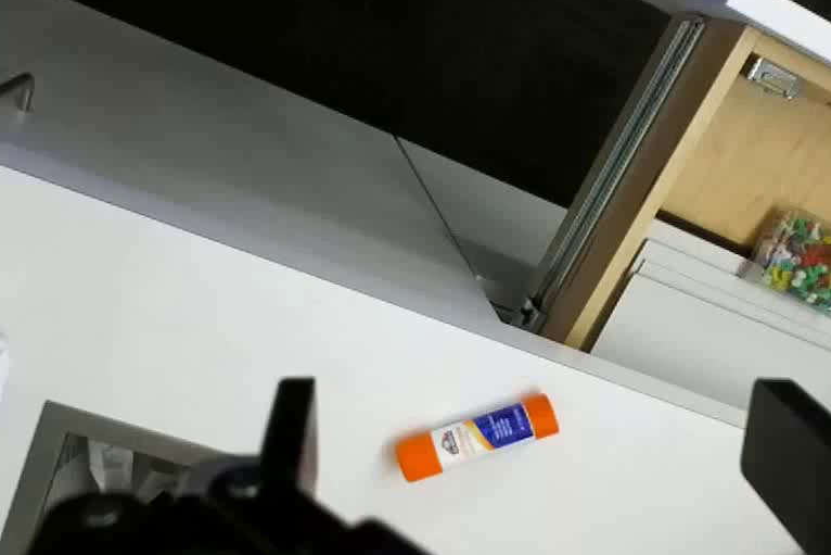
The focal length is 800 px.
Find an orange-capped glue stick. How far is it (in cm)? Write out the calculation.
Position in the image: (481, 438)
Edges: (400, 463), (552, 411)
Span in the image = sqrt((552 - 400)^2 + (463 - 411)^2) = 161 px
True span: about 10.2 cm
Depth = focal length * true span / span in the image = 800 * 10.2 / 161 = 50.7 cm
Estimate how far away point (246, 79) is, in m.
1.139
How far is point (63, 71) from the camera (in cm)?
73.5
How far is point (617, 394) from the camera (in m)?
0.529
